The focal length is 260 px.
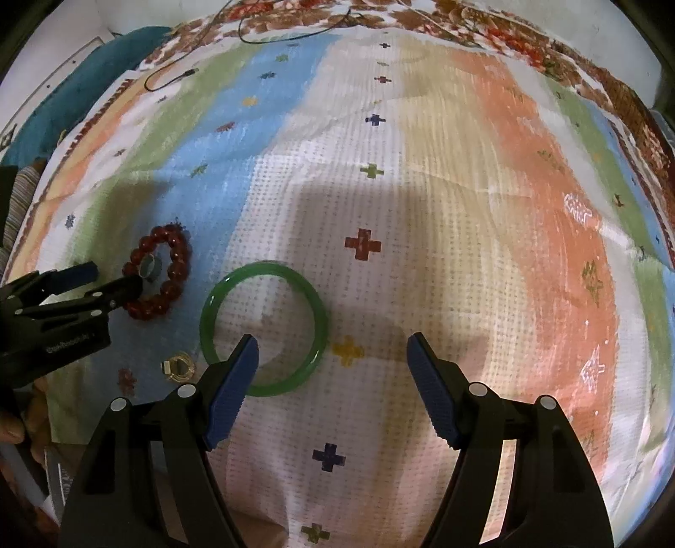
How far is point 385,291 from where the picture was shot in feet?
0.444

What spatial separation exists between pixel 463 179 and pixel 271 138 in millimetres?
154

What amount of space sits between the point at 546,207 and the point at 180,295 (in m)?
0.275

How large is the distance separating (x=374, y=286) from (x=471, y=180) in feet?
0.358

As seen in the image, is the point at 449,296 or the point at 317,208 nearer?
the point at 449,296

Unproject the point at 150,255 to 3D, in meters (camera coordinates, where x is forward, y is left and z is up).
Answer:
(0.159, 0.141, 0.015)

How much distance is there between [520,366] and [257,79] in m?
0.384

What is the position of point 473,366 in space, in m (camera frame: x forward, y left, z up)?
(0.118, -0.072, -0.048)

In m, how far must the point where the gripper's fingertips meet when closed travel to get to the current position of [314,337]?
0.014

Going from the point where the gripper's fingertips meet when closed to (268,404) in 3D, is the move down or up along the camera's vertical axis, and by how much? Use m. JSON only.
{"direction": "down", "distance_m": 0.030}

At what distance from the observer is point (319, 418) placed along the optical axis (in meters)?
0.114

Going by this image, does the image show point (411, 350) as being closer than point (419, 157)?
Yes

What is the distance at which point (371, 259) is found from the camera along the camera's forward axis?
14.2 cm

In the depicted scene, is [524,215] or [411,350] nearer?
[411,350]

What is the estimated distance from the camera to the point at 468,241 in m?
0.142

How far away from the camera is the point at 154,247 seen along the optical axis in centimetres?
16.2

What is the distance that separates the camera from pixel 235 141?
0.193m

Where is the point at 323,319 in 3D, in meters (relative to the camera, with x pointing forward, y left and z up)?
(0.132, 0.007, -0.022)

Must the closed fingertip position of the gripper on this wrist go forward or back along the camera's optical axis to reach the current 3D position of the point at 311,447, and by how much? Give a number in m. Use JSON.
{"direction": "back", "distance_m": 0.021}

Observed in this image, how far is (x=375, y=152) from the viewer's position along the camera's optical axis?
0.563 ft

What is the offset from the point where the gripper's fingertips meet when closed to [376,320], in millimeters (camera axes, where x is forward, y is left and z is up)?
(1, -19, 14)

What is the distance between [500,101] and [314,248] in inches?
11.67

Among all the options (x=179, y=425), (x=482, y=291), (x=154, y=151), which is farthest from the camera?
(x=154, y=151)

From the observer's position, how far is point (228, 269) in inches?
5.83

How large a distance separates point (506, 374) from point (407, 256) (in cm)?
9.0

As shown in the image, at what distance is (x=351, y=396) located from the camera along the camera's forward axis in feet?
0.385

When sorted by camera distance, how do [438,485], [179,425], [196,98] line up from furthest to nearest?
1. [196,98]
2. [438,485]
3. [179,425]
